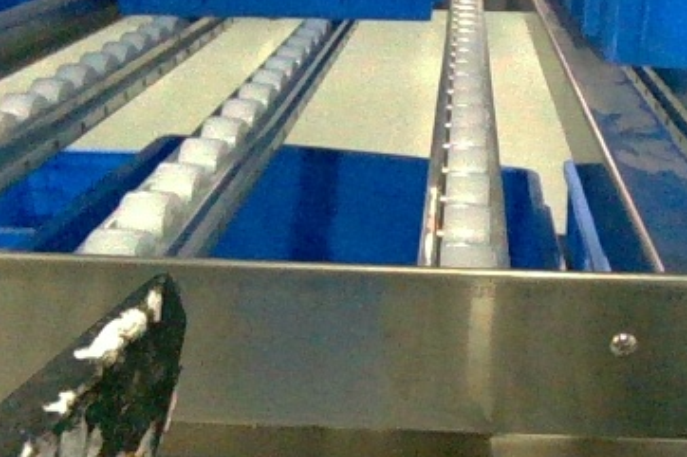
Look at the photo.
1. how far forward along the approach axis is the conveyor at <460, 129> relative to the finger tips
0.324 metres or so.
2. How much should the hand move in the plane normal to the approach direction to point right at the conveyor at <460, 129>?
The gripper should go 0.005 metres to the right and 0.172 metres down.
